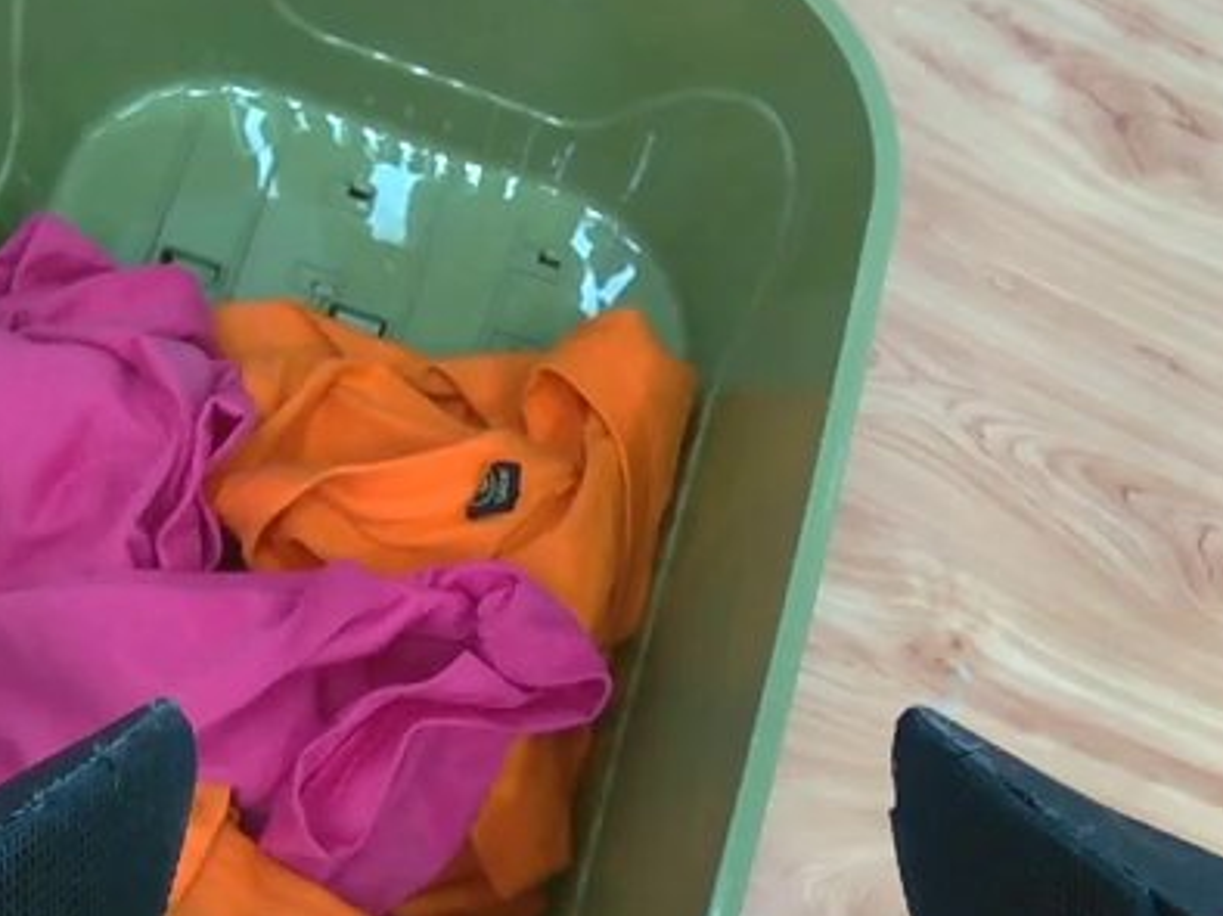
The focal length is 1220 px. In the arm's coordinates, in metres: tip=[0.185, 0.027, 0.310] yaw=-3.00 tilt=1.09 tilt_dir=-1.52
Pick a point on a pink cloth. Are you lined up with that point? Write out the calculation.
Pink cloth: pixel (7, 544)
Where the gripper would land, going straight down: (416, 796)
Offset right in the picture ≈ -0.116 m
Offset up in the picture ≈ 0.067 m
Picture right, in the arm's axes = (cos(yaw), sin(yaw)) = (cos(-3.00), sin(-3.00)) = (-0.990, -0.141)
Picture up, in the arm's axes = (-sin(yaw), cos(yaw)) = (0.141, -0.990)
Move = offset right × picture right + offset up × picture up = -0.116 × (-0.990, -0.141) + 0.067 × (0.141, -0.990) = (0.124, -0.050) m
New position = tip + move = (0.185, 0.027) + (0.124, -0.050) = (0.309, -0.023) m
Distance to move = √(0.124² + (-0.050)²) = 0.134 m
Lined up (within 0.02 m)? 0.134 ≥ 0.02, so no
